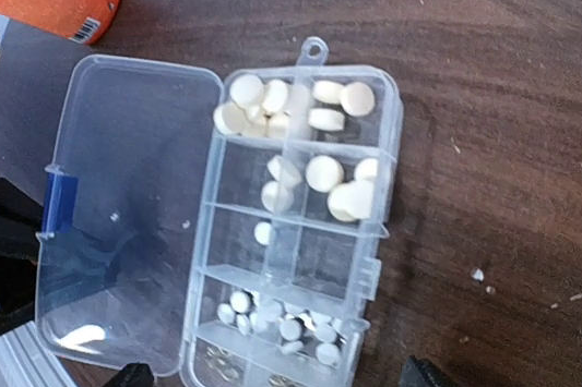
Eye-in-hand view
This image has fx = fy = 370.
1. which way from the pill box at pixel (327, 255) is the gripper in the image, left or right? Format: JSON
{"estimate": "left"}
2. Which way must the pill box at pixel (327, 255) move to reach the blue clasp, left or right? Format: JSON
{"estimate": "left"}
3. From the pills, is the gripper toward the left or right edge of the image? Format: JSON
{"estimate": "left"}
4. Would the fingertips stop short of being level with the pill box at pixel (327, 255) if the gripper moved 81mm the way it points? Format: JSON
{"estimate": false}
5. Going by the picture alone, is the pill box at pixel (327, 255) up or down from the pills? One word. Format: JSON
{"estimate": "down"}
